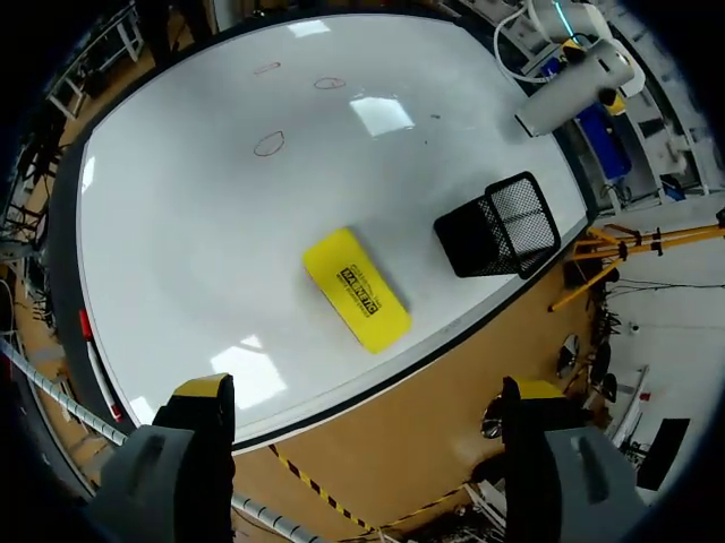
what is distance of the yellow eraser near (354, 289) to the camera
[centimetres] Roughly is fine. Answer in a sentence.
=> It's 20 centimeters away.
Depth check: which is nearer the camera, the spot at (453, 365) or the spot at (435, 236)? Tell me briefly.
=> The spot at (435, 236), by the look of it.
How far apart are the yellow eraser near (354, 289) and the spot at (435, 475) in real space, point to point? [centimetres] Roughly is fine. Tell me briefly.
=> Somewhere around 156 centimeters.
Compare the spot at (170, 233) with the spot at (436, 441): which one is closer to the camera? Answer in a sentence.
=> The spot at (170, 233) is nearer.
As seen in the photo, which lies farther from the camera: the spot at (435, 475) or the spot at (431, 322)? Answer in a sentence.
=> It would be the spot at (435, 475).
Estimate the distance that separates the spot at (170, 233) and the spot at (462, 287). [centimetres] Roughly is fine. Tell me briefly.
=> Just about 33 centimeters.
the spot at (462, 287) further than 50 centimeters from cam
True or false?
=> false
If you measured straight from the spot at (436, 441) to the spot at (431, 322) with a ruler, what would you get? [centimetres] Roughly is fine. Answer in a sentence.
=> I'd say 124 centimeters.
